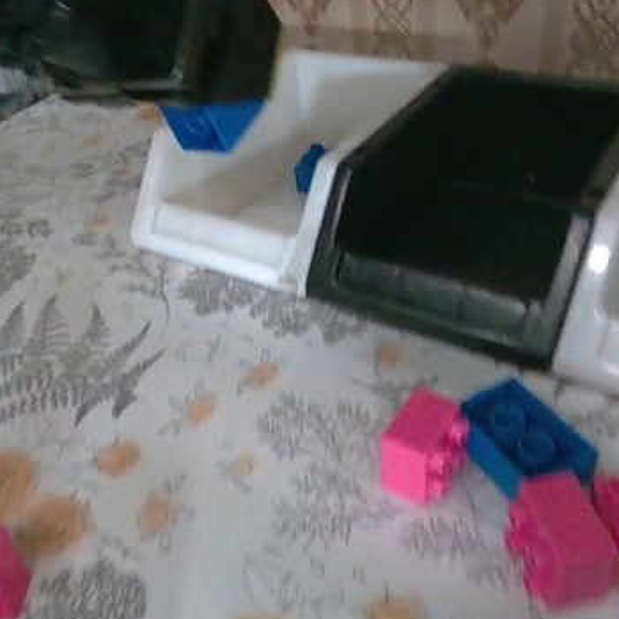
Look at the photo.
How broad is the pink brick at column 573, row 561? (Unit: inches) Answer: 1.1 in
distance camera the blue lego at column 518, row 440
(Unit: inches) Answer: 10.4 in
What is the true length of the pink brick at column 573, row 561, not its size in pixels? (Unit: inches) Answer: 1.7 in
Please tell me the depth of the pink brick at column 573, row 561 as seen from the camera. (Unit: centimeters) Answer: 21.4 cm
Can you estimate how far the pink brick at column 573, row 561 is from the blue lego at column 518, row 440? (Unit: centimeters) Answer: 5.6 cm
